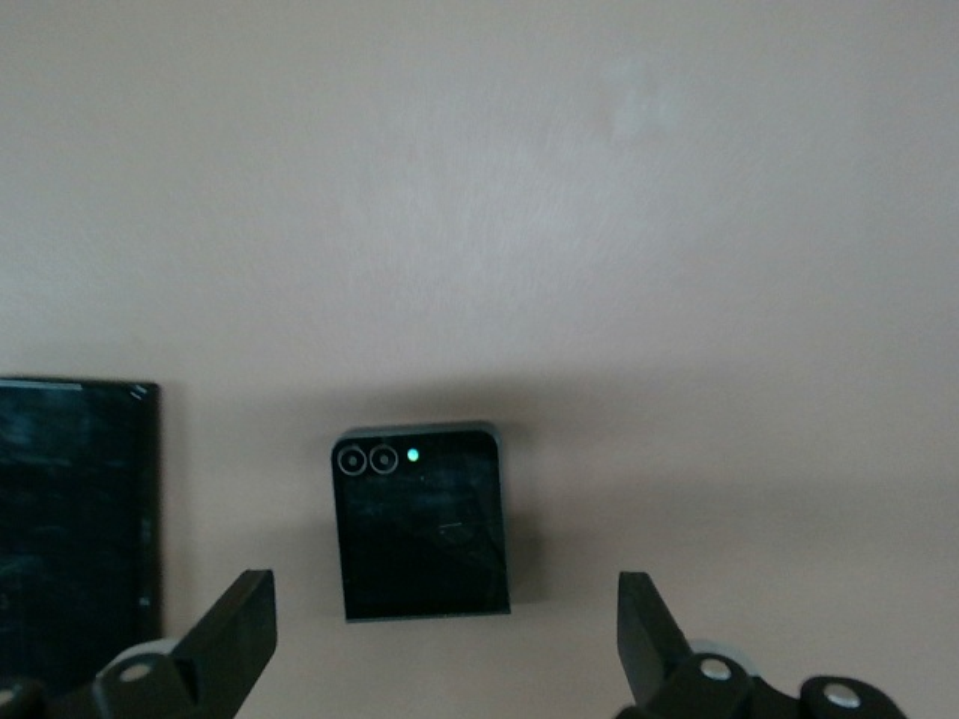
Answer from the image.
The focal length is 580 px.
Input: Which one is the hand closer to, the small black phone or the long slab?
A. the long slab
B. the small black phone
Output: B
